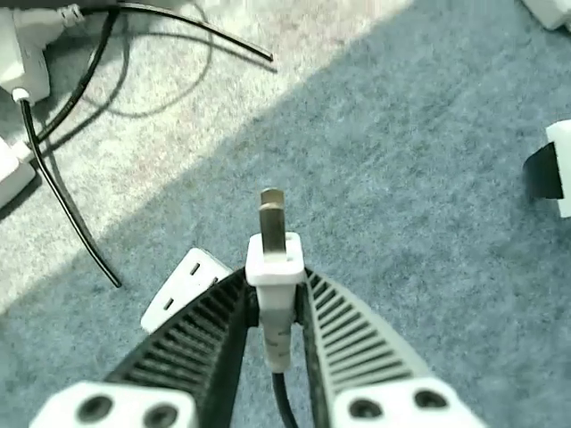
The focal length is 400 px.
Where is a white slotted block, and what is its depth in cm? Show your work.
Pixel: (182, 291)
Opposite edges: (146, 309), (215, 258)
Apparent size = √((215 − 146)² + (309 − 258)²) = 86 px
True size ≈ 4.4 cm
Distance from the camera = focal length × true size ÷ apparent size = 400 × 4.4 ÷ 86 = 20.5 cm
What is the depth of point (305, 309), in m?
0.111
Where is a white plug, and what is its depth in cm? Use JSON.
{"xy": [270, 265], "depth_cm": 11.6}
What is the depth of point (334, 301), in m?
0.109
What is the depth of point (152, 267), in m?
0.233
